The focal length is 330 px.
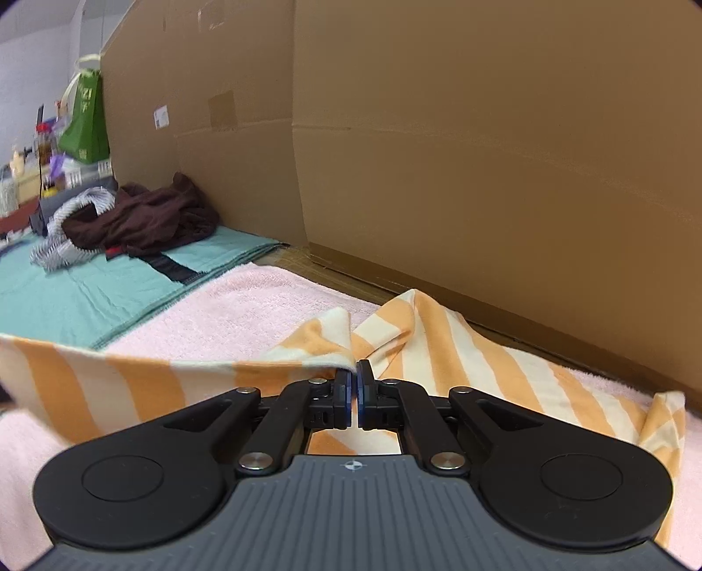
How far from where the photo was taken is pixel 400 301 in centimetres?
26.4

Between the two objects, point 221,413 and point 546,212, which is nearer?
point 221,413

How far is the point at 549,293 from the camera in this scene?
23.1 centimetres

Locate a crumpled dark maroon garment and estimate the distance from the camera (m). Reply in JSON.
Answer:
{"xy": [144, 219], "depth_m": 0.423}

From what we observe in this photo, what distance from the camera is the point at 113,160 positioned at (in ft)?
2.32

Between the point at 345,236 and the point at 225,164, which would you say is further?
the point at 225,164

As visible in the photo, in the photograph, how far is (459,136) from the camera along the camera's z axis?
0.702 feet

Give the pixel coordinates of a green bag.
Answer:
(86, 118)

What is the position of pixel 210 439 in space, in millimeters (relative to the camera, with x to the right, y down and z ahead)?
(-34, 35, 64)

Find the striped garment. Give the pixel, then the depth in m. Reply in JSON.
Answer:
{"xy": [461, 359], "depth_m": 0.227}

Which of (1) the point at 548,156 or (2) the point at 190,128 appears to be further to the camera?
(2) the point at 190,128

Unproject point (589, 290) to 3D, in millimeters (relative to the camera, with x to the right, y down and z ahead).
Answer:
(180, 1, 206)

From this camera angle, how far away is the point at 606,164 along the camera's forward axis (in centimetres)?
15.8

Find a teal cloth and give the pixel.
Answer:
(66, 299)

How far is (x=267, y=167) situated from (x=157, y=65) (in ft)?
1.11

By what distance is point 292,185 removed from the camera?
0.37m

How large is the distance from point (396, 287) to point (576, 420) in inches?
8.29

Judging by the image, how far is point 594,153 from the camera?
0.526 feet

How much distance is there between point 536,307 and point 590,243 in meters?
0.07

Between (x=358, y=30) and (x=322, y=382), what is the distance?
0.26 m

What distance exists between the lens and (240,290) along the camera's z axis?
336 millimetres
